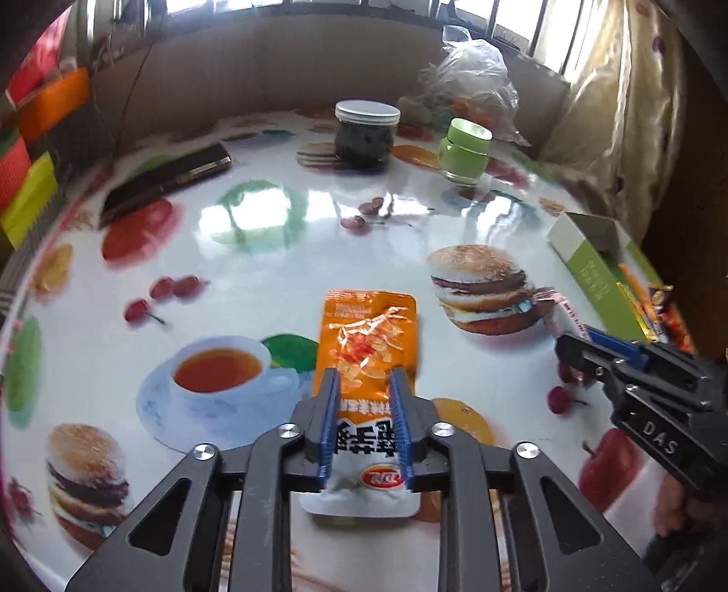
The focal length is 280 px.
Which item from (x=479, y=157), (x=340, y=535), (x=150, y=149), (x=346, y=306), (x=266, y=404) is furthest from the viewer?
(x=150, y=149)

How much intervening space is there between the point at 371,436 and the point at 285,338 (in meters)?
0.07

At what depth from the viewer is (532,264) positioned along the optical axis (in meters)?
0.21

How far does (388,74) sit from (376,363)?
538 millimetres

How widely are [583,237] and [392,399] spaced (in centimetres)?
23.0

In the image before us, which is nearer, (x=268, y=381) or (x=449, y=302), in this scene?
(x=268, y=381)

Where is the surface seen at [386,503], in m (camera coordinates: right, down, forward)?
(0.011, 0.084, 0.097)

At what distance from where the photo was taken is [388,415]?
11.9 cm

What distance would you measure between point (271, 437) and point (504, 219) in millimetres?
274

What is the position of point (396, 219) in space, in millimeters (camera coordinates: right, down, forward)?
(28, -71, 221)

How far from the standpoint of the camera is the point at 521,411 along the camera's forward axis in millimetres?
136

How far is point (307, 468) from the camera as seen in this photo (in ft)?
0.23

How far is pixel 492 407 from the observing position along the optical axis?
137 millimetres

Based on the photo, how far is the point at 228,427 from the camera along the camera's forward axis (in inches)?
4.57

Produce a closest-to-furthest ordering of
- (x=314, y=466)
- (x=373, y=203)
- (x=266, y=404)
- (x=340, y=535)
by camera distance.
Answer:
(x=314, y=466) < (x=340, y=535) < (x=266, y=404) < (x=373, y=203)

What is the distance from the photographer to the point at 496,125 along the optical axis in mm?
364

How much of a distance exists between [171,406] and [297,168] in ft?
0.79

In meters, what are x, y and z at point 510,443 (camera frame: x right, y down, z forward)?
(0.082, 0.075, 0.125)

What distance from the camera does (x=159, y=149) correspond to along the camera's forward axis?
0.29 m

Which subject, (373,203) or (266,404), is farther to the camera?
(373,203)

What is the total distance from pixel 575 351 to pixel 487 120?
1.416ft

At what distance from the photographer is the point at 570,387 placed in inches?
5.77

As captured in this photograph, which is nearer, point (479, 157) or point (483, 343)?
point (483, 343)
